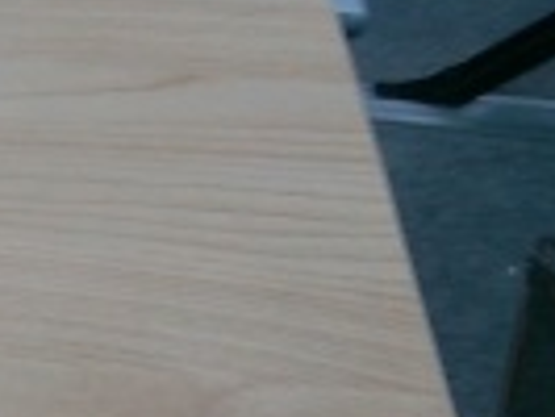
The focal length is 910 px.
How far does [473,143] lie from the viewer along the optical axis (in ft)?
4.256

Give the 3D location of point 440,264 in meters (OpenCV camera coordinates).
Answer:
(0.174, 0.064, 1.104)

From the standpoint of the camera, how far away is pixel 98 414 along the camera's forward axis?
15.5 cm

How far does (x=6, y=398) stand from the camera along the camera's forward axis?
152 mm

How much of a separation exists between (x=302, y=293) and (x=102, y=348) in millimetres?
44

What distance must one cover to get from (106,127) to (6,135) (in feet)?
0.080

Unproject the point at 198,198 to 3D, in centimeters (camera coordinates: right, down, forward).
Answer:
(-1.8, -0.2, 20.4)

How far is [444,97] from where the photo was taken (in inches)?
52.25

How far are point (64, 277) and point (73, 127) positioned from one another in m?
0.050

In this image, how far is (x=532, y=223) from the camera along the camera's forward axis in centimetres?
119.4

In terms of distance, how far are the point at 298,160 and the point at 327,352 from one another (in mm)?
59

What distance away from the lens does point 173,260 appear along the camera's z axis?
0.614ft

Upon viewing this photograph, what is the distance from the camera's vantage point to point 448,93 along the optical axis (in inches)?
52.07

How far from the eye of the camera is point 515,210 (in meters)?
1.206

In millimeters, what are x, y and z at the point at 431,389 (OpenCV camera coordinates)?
(27, 33, 177)

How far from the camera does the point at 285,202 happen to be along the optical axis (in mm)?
210
